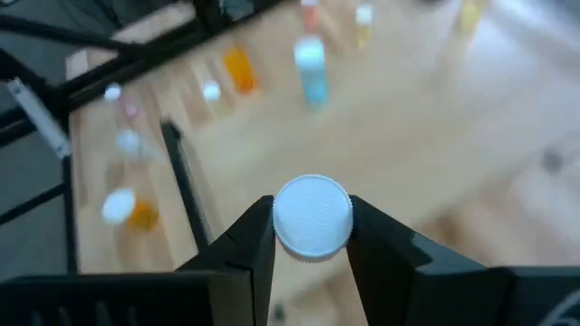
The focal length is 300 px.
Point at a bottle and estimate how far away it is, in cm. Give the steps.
Pixel: (309, 48)
Edges: (299, 72), (324, 70)
Span in pixels = √((324 − 299)² + (72 − 70)²) = 25 px
Actual span ≈ 2.3 cm
Distance from the camera = focal length × actual span ÷ span in pixels = 300 × 2.3 ÷ 25 = 27.6 cm
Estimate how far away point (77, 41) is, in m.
0.513
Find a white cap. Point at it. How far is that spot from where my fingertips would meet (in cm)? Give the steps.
Where the fingertips would meet: pixel (317, 211), depth ≈ 10.9 cm
White cap: pixel (313, 205), depth ≈ 9.4 cm
Ahead = object depth − fingertip depth = 9.4 − 10.9 = -1.5 cm
Right of the fingertips ≈ -0.3 cm
Down from the fingertips ≈ -0.4 cm
Straight-line distance = √(ahead² + right² + down²) = √((-1.5)² + (-0.3)² + (-0.4)²) = 1.6 cm
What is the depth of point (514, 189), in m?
0.362
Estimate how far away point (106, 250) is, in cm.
44.6
